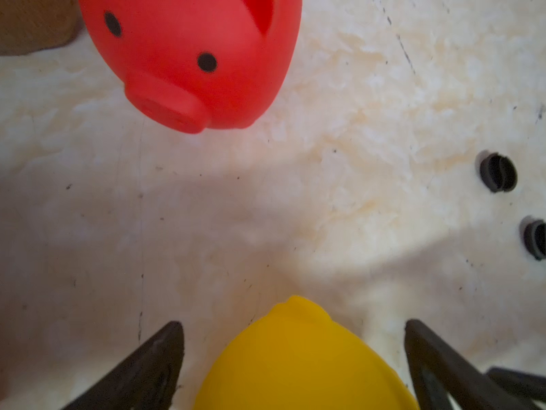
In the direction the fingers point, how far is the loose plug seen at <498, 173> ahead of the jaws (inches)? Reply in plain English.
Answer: The axial distance from the jaws to the loose plug seen at <498, 173> is 5.4 in.
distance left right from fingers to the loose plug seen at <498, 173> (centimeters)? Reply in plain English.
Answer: Measured left/right from the fingertips, the loose plug seen at <498, 173> sits 19.0 cm right.
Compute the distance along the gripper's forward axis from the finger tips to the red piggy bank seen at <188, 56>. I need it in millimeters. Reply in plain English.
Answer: The red piggy bank seen at <188, 56> lies ahead of the gripper tips, along the gripper axis, by 46 mm.
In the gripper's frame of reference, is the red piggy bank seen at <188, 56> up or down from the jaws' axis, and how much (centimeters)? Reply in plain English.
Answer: The gripper's vertical error to the red piggy bank seen at <188, 56>, expressed in its own frame, is 9.5 cm up.
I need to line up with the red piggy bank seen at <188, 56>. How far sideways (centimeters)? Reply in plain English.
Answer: Seen from the wrist camera, the red piggy bank seen at <188, 56> is offset from the fingertips by 4.2 cm left.
